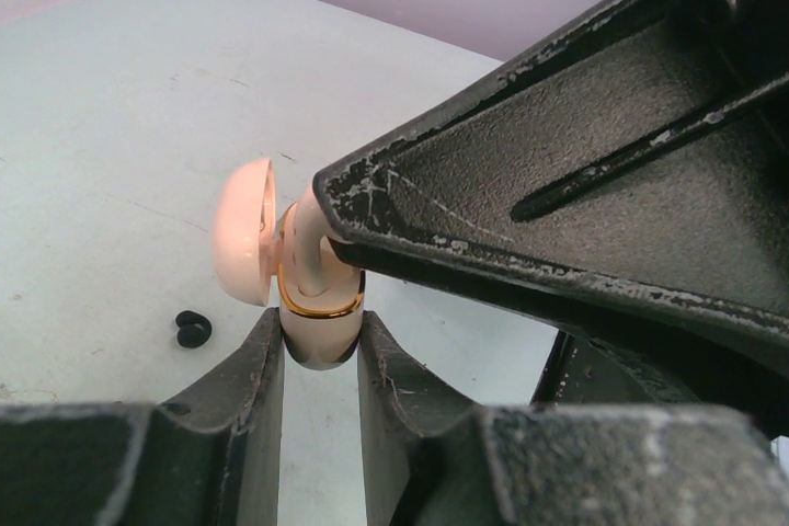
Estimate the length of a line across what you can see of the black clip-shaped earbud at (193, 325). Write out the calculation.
Actual size ≈ 2.4 cm
Endpoints: (193, 311), (193, 347)
Size in pixels = 347 - 311 = 36 px
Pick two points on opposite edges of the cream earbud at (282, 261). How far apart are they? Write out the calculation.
Actual size ≈ 5.8 cm
Endpoints: (230, 178), (344, 361)
Size in pixels = √((344 - 230)² + (361 - 178)²) = 216 px
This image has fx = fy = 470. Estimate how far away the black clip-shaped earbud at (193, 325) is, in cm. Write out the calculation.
Depth = focal length · actual size / size in pixels = 470 · 2.4 / 36 = 31.3 cm
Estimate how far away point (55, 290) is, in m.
0.325
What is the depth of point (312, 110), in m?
0.491
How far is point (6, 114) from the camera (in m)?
0.453
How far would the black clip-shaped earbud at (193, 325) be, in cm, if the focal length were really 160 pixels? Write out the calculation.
Depth = focal length · actual size / size in pixels = 160 · 2.4 / 36 = 10.7 cm
